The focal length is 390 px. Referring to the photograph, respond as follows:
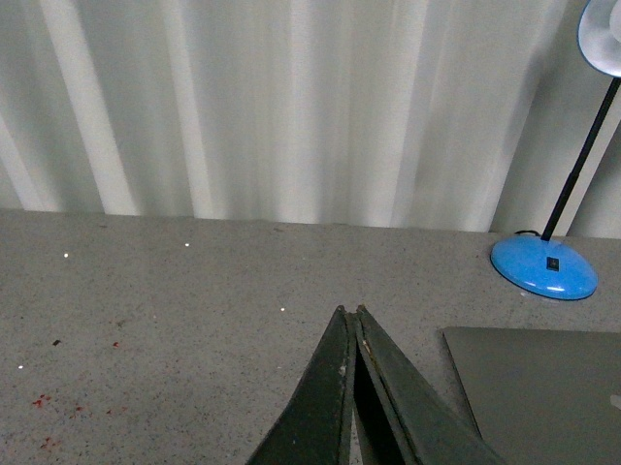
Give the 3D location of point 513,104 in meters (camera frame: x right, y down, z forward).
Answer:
(0.280, -0.185, 0.529)

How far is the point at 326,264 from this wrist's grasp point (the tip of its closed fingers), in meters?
0.45

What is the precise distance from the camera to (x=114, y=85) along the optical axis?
546 millimetres

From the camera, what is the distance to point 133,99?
569 mm

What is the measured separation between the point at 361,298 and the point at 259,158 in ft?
0.92

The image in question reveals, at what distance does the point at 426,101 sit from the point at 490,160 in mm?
136

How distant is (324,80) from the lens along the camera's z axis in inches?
21.10

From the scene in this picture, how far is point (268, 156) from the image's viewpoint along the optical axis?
1.983ft

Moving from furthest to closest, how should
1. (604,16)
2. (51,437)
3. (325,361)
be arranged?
(604,16)
(51,437)
(325,361)

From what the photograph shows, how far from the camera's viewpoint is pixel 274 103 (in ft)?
1.81

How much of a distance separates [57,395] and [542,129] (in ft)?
2.33

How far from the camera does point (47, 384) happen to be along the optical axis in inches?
14.57

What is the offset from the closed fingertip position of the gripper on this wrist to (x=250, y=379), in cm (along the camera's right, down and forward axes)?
(-6.8, 11.8, 27.8)

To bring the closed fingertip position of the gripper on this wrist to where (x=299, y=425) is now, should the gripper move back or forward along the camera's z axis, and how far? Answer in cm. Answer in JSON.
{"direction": "back", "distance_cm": 4.0}

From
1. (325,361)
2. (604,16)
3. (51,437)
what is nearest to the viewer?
(325,361)

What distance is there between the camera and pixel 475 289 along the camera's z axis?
1.699 feet

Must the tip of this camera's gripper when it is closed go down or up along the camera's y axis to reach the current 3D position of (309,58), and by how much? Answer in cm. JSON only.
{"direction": "up", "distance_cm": 25.8}

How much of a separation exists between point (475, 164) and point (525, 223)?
0.521 ft

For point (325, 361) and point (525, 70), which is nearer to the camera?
point (325, 361)

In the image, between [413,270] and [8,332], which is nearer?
[8,332]

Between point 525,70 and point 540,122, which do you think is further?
point 540,122

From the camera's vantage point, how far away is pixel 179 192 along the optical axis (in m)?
0.66

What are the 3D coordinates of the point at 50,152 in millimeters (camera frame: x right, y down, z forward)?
(-421, -139, 622)

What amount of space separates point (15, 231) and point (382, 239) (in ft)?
1.89

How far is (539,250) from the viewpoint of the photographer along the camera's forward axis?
55.4 cm

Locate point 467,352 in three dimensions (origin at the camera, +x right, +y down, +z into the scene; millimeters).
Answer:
(168, 122, 414)

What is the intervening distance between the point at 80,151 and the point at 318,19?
424mm
